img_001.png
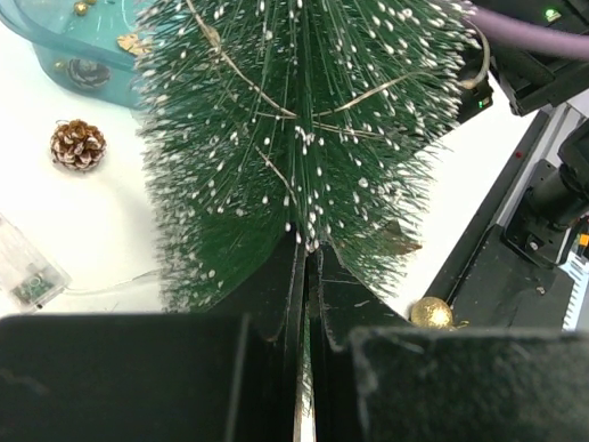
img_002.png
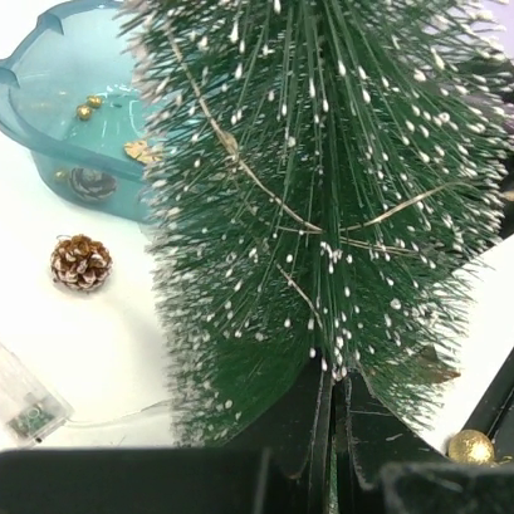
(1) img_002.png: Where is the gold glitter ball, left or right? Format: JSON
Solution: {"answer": "right"}
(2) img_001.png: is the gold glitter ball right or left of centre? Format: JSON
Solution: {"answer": "right"}
